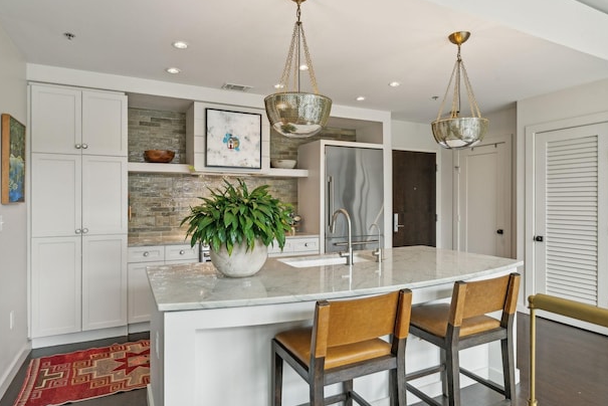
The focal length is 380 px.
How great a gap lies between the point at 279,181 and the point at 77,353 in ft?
9.60

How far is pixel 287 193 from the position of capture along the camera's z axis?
17.0 ft

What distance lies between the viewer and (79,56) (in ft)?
10.6

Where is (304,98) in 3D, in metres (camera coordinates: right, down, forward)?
(0.00, -0.54, 1.95)

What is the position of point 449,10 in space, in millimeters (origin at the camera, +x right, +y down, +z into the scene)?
(915, -1209, 2362)

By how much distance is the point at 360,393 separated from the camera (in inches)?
89.8

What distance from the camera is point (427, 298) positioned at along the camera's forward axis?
2188mm

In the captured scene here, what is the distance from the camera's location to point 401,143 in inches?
228

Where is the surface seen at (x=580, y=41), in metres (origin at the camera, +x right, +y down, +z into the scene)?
(2.14, -1.25, 2.91)

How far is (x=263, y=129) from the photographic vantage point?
441 centimetres

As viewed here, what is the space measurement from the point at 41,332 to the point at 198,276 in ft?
7.65

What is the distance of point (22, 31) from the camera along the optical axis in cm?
277

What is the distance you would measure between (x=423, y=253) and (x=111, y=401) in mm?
2496

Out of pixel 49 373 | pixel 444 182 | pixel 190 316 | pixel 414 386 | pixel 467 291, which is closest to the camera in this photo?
pixel 190 316

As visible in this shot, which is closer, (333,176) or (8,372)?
(8,372)

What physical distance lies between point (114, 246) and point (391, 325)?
118 inches

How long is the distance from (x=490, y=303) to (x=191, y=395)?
1.61 meters

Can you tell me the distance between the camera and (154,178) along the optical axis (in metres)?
4.40

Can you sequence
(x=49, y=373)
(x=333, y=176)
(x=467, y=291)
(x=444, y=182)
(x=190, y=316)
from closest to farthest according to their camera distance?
(x=190, y=316)
(x=467, y=291)
(x=49, y=373)
(x=333, y=176)
(x=444, y=182)

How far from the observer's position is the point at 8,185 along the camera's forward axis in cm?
276

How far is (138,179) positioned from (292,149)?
2019 mm

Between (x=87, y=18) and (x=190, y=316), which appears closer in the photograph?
(x=190, y=316)
